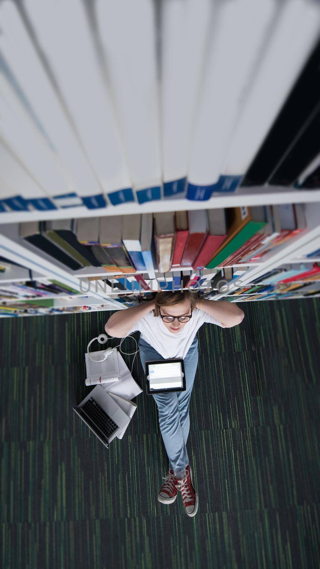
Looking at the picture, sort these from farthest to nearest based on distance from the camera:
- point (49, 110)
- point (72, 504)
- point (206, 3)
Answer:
point (72, 504) → point (49, 110) → point (206, 3)

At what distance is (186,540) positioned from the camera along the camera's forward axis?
1.95 m

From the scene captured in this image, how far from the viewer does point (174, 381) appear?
70.1 inches

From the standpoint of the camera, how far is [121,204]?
59cm

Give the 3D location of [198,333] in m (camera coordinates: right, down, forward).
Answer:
(0.33, 0.42, 2.33)

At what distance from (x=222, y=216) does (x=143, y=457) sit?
2.05 m

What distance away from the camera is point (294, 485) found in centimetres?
204

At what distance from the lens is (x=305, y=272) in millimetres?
1198

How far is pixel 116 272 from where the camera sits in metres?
1.07

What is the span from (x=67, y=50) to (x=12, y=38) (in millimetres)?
54

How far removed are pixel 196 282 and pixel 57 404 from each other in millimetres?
1603

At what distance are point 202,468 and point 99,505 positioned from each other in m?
0.80

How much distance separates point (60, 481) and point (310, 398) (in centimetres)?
203

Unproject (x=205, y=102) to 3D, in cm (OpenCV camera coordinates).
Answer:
(6, -24, 37)

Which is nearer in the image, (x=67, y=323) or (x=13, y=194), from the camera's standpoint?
(x=13, y=194)

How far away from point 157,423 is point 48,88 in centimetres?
227

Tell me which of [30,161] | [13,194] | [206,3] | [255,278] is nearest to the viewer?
[206,3]

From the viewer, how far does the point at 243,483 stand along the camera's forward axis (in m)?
2.05

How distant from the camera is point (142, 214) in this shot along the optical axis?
2.42ft

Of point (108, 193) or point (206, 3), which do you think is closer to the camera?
point (206, 3)

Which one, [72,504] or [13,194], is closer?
[13,194]

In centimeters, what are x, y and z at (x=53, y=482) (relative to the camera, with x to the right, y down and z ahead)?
(-80, 150, 207)

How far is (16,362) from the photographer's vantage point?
2305mm
